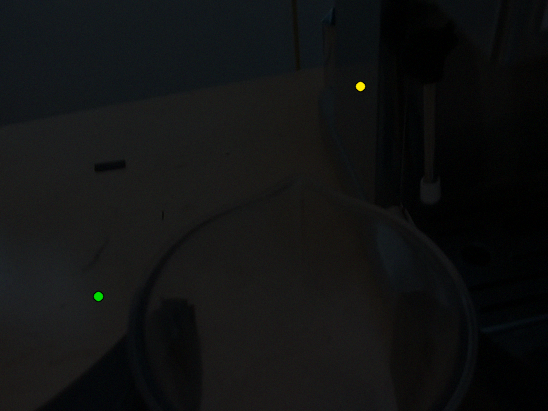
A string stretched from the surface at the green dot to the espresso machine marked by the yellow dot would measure 26.2 centimetres.
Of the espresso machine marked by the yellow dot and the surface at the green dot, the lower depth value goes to the espresso machine marked by the yellow dot.
